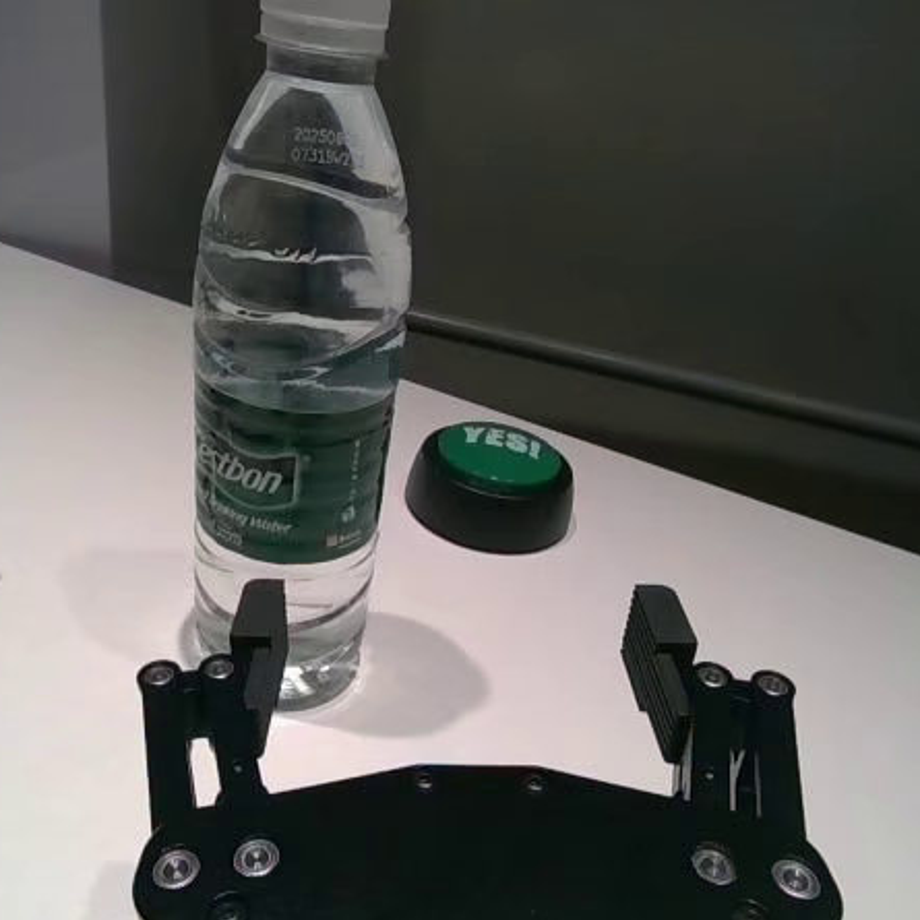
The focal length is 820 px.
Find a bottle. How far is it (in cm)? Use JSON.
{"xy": [304, 259], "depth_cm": 22.1}
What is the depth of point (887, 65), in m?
0.744
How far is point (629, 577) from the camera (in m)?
0.407
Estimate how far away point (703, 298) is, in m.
0.900
